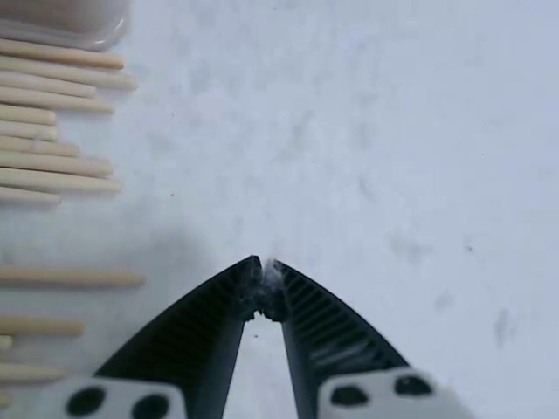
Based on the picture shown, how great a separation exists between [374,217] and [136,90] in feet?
0.376

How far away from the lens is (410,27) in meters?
0.212

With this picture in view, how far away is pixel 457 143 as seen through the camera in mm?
202

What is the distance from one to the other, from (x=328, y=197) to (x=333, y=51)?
0.244 feet

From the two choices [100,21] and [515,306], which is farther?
[515,306]

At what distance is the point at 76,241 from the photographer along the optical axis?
0.464 feet

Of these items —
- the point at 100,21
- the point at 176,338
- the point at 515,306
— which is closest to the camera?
the point at 176,338

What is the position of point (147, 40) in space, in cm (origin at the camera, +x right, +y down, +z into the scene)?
(-5.3, -6.8, 16.6)

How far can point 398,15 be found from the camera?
212 millimetres

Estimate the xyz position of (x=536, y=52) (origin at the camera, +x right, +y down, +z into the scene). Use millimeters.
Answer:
(157, -90, 237)

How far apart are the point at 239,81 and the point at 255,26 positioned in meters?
0.030

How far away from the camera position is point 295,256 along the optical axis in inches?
6.45

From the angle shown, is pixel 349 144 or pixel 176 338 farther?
pixel 349 144

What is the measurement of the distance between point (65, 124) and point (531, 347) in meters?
0.225

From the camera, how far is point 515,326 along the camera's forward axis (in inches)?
7.36

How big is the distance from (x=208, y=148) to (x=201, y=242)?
0.039m

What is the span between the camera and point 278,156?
0.172m

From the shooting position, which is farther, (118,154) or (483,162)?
(483,162)

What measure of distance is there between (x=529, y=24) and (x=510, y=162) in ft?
0.325

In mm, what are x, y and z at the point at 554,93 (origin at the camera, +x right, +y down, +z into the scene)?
(164, -64, 232)

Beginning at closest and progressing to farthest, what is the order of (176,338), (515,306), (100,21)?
(176,338) → (100,21) → (515,306)

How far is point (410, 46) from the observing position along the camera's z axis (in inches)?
8.22

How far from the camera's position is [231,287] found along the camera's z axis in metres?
0.116
